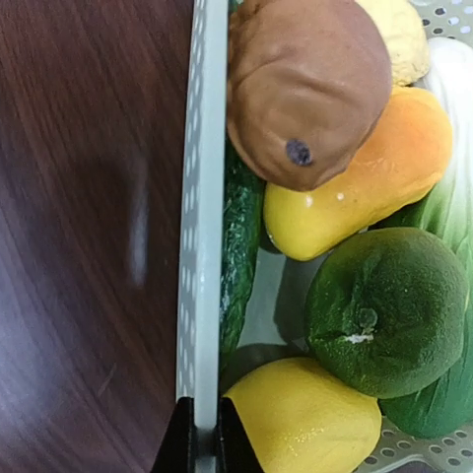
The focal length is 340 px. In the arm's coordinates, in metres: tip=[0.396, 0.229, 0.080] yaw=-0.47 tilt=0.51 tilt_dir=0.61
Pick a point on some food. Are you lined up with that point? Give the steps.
Food: pixel (310, 424)
Spot straight below the gripper: (174, 350)
Error right in the image ≈ 0.042 m
Error up in the image ≈ -0.018 m
Image right, in the arm's axes = (cos(yaw), sin(yaw)) = (cos(-0.47), sin(-0.47)) = (0.892, -0.453)
Image up, in the arm's axes = (-sin(yaw), cos(yaw)) = (0.453, 0.892)
Move = error right × image right + error up × image up = 0.042 × (0.892, -0.453) + (-0.018) × (0.453, 0.892) = (0.029, -0.035) m
New position = tip + move = (0.396, 0.229) + (0.029, -0.035) = (0.425, 0.194) m
Distance to move = √(0.029² + (-0.035)²) = 0.045 m
Lined up (within 0.02 m)? 0.045 ≥ 0.02, so no
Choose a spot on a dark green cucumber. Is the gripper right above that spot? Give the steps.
Dark green cucumber: pixel (242, 186)
Spot straight below the gripper: (174, 350)
Error right in the image ≈ 0.020 m
Error up in the image ≈ 0.073 m
Image right, in the arm's axes = (cos(yaw), sin(yaw)) = (cos(-0.47), sin(-0.47)) = (0.892, -0.453)
Image up, in the arm's axes = (-sin(yaw), cos(yaw)) = (0.453, 0.892)
Move = error right × image right + error up × image up = 0.020 × (0.892, -0.453) + 0.073 × (0.453, 0.892) = (0.051, 0.056) m
New position = tip + move = (0.396, 0.229) + (0.051, 0.056) = (0.447, 0.285) m
Distance to move = √(0.051² + 0.056²) = 0.076 m
Lined up (within 0.02 m)? 0.076 ≥ 0.02, so no
